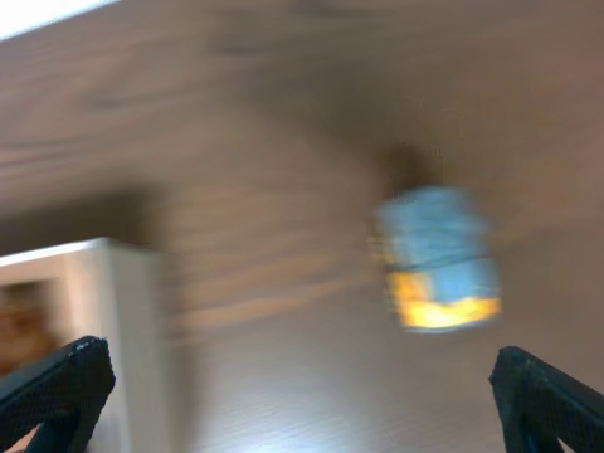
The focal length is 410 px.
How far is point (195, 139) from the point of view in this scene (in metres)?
0.373

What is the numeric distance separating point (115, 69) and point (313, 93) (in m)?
0.195

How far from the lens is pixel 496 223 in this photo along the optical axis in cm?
34.2

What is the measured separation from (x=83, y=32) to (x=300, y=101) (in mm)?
232

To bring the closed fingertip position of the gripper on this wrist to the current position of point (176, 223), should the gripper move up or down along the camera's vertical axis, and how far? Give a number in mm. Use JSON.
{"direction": "up", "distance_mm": 37}

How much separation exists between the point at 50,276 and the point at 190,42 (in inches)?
9.87

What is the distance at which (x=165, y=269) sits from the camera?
0.355 m

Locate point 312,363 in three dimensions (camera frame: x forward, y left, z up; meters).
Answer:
(0.334, -0.009, -0.112)

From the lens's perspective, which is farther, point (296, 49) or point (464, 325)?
point (296, 49)

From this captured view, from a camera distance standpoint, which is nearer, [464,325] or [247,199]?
[464,325]

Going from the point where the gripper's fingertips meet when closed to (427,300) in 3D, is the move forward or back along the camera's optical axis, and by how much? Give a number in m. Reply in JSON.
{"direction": "forward", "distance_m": 0.186}

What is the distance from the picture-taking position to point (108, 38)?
397 millimetres

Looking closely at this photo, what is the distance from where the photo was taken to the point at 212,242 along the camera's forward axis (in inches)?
14.03

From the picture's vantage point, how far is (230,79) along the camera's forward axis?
15.00 inches

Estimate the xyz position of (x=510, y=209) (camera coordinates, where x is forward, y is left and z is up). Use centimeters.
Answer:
(34.4, -17.5, 1.4)

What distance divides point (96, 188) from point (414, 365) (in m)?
0.319

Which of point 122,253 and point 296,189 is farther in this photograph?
point 296,189

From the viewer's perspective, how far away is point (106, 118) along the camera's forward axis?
1.256 ft

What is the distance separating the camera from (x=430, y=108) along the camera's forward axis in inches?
14.29

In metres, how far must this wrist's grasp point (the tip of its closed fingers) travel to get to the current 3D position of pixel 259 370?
0.257

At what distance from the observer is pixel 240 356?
339 millimetres

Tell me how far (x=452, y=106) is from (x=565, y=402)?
1.092 feet

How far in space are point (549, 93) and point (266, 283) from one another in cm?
29.8

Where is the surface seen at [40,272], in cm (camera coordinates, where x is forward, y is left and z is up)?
(32.7, 21.2, -3.7)

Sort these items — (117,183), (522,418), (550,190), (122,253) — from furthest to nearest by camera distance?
1. (117,183)
2. (550,190)
3. (122,253)
4. (522,418)

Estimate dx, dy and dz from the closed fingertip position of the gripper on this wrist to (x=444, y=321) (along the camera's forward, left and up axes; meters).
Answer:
(0.197, -0.103, -0.033)

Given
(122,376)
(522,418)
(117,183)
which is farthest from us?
(117,183)
